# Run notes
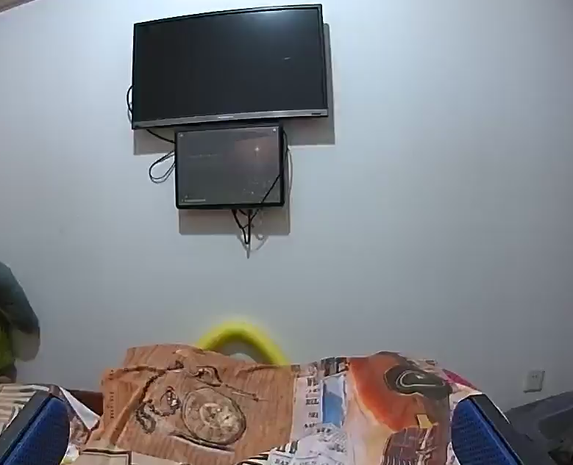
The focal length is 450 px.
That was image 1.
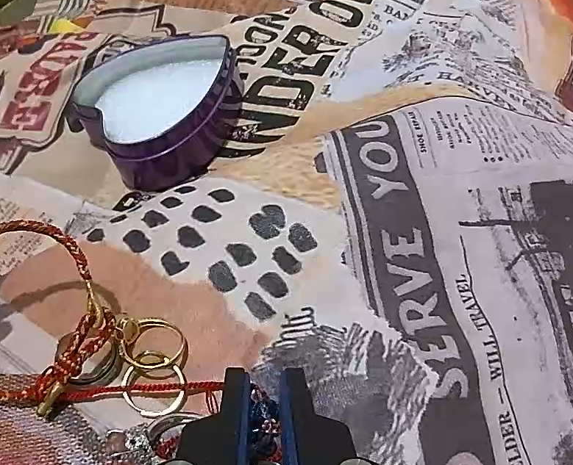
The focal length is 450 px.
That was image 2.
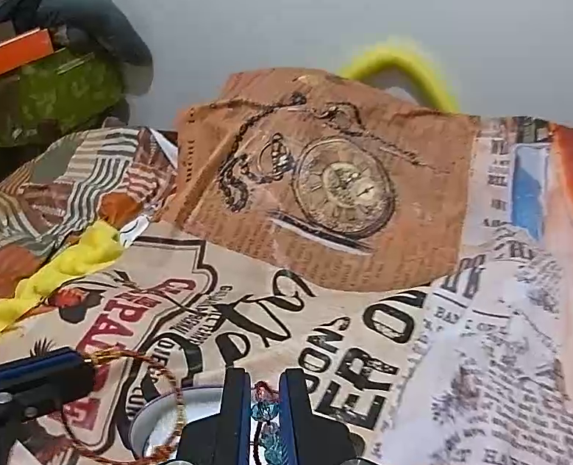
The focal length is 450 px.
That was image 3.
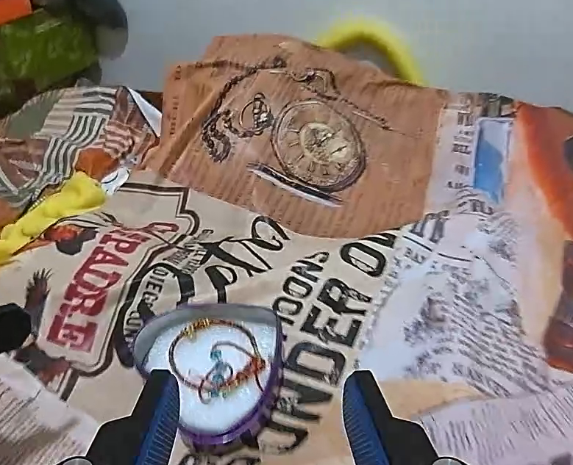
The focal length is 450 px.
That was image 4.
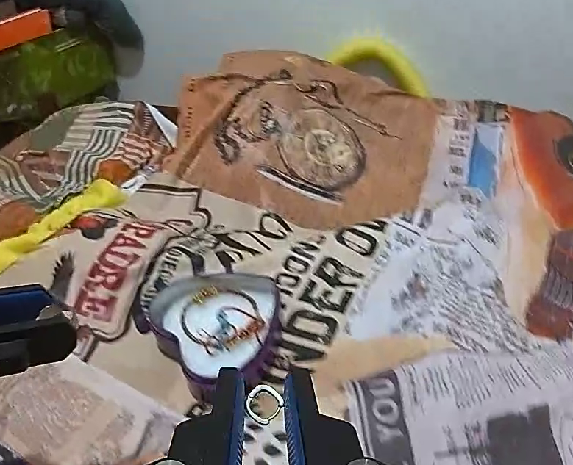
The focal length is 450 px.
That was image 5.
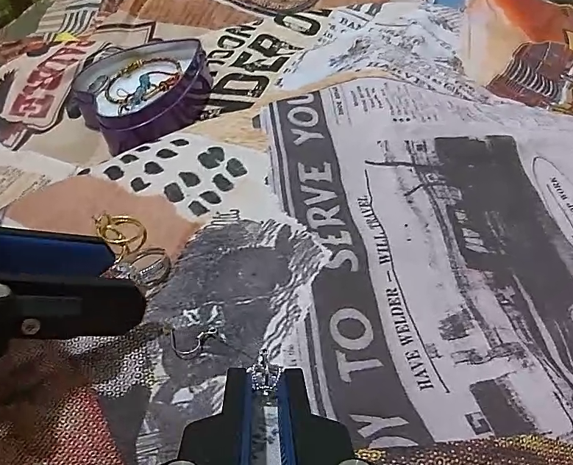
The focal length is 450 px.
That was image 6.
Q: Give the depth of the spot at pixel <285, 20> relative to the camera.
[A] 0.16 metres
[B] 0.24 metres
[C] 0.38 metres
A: [C] 0.38 metres
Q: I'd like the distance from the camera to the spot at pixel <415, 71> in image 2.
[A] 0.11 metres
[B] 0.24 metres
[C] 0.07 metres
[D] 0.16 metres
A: [B] 0.24 metres
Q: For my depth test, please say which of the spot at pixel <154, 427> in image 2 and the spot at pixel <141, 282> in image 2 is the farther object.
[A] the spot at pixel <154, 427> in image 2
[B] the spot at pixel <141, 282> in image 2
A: [B] the spot at pixel <141, 282> in image 2
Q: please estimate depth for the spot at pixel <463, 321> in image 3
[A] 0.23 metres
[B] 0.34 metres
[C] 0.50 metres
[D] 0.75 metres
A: [B] 0.34 metres
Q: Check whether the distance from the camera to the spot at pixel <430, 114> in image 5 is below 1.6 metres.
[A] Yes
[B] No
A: [A] Yes
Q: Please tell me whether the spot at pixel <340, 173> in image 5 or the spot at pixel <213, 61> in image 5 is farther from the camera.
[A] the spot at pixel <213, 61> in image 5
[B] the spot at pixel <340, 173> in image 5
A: [A] the spot at pixel <213, 61> in image 5
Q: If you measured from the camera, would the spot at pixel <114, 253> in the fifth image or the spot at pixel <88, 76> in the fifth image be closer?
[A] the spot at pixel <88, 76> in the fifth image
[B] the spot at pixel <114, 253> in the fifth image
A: [B] the spot at pixel <114, 253> in the fifth image
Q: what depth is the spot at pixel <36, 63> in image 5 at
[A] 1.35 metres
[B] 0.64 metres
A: [A] 1.35 metres
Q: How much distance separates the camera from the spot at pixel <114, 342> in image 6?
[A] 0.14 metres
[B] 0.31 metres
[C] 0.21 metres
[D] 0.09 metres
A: [A] 0.14 metres
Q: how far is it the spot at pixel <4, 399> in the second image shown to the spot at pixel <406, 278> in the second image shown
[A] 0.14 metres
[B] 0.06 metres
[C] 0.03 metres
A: [A] 0.14 metres
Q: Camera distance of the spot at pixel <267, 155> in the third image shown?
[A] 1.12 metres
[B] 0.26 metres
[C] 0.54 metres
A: [C] 0.54 metres
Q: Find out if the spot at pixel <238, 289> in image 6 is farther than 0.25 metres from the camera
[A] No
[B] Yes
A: [A] No
